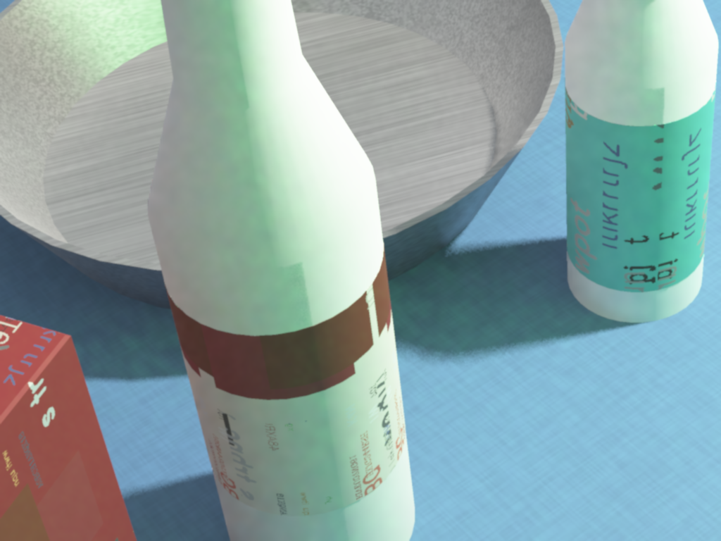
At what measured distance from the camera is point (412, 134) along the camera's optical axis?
637 mm

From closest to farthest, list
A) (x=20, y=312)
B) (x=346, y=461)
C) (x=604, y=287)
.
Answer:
(x=346, y=461) → (x=604, y=287) → (x=20, y=312)

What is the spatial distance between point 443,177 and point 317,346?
21.7 centimetres

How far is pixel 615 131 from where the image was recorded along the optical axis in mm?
498

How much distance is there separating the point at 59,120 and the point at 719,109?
0.899 ft

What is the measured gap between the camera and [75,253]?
1.779 ft

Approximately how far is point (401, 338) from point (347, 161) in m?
0.174

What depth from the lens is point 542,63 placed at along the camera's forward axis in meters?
0.609

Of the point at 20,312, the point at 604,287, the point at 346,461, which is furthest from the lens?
the point at 20,312

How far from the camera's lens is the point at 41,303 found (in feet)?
1.939

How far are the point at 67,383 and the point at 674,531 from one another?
0.213 m

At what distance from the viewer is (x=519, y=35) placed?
635 mm

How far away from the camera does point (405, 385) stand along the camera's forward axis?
0.543 m

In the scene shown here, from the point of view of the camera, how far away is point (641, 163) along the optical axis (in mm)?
504

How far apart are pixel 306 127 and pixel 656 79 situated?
14.7cm

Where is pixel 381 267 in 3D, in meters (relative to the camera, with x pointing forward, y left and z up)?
(0.420, -0.006, 0.001)

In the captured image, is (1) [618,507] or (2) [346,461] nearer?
(2) [346,461]

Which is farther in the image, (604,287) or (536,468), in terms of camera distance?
(604,287)

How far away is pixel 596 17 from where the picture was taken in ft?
1.587

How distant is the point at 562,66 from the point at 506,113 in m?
0.053

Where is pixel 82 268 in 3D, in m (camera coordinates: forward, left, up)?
(0.572, 0.101, 0.001)

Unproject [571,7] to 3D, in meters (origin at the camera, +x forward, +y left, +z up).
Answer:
(0.698, -0.094, 0.117)

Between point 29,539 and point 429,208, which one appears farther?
point 429,208
